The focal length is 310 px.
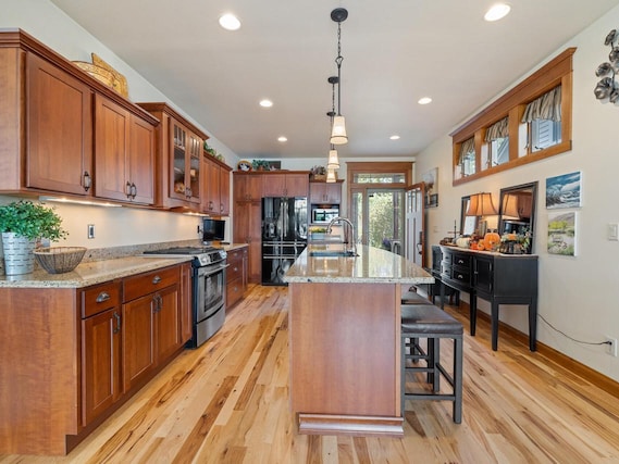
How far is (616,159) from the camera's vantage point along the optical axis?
85.9 inches

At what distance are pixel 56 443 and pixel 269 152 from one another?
18.0 feet

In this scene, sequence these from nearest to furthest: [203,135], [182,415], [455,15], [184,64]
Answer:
1. [182,415]
2. [455,15]
3. [184,64]
4. [203,135]

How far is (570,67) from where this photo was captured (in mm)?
2550

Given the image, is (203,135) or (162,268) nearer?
(162,268)

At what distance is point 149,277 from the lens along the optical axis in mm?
2170

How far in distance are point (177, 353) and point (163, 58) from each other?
2667mm

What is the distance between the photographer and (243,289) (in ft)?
15.5

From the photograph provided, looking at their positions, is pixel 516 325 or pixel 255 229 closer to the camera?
pixel 516 325

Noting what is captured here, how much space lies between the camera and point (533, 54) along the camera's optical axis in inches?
108

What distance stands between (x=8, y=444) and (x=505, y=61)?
446 centimetres

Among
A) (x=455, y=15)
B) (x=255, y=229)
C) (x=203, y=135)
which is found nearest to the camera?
(x=455, y=15)

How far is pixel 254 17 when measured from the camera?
2214mm

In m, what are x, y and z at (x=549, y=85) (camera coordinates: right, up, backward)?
(2.17, 1.33, -2.80)

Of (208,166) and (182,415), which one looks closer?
(182,415)

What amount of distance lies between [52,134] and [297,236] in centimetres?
453

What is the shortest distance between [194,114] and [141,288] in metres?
2.92

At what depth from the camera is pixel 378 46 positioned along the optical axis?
8.40 ft

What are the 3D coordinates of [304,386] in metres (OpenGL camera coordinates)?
(-0.03, -0.87, -1.73)

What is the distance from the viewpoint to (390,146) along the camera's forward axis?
19.0ft

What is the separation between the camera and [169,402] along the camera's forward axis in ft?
6.60

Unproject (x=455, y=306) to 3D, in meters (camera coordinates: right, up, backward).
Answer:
(2.11, -1.09, -4.47)

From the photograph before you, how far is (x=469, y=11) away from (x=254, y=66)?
1.80 m
